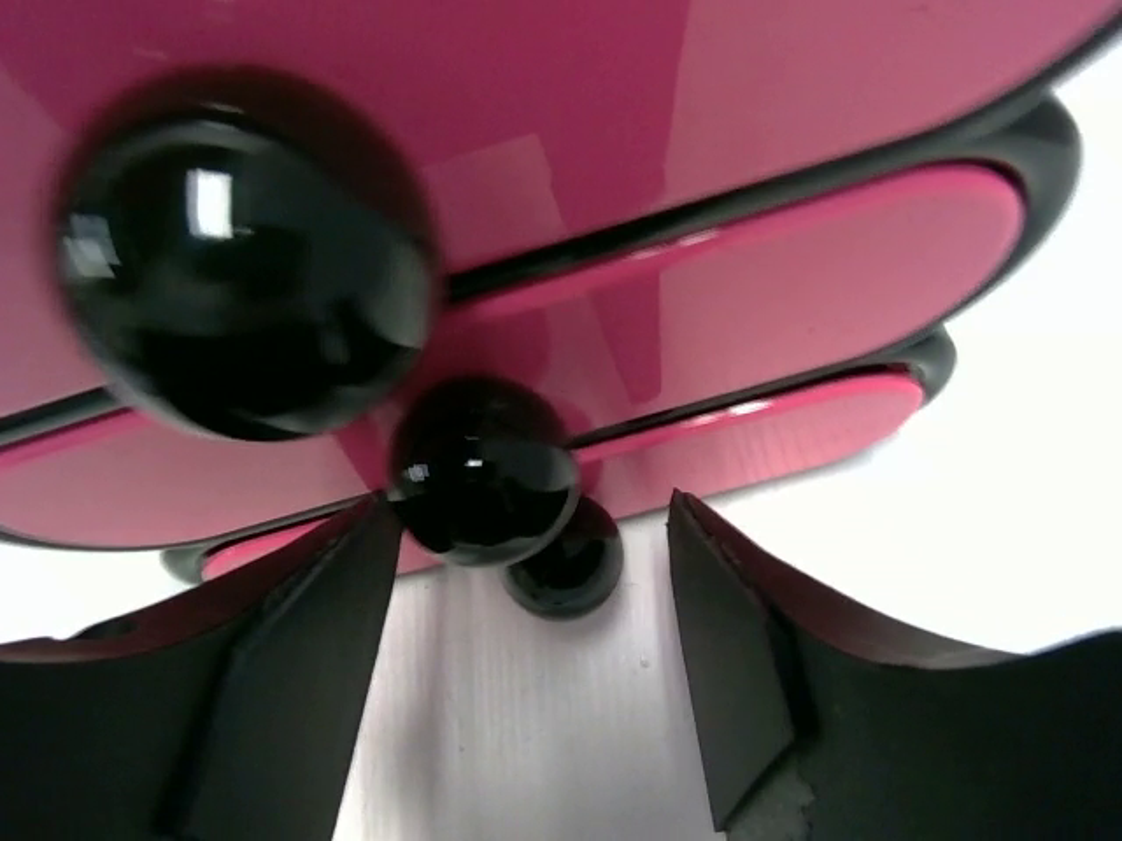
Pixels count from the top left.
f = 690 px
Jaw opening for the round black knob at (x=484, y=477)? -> 29mm.
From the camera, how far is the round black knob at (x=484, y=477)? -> 100mm.
